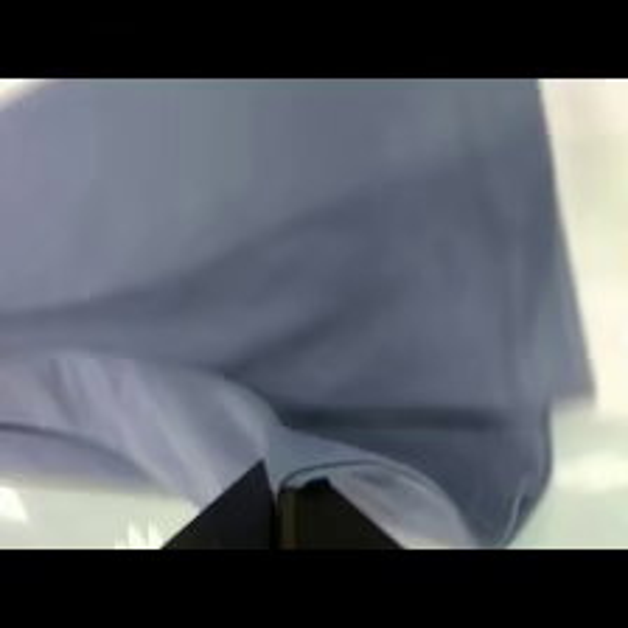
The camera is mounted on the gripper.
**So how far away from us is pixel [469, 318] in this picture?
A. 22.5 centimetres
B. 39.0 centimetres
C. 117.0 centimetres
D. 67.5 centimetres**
A

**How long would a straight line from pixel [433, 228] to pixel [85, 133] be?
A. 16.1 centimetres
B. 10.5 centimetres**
A

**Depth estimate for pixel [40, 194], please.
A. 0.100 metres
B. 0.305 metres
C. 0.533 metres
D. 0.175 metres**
B

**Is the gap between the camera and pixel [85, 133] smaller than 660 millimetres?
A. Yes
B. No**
A

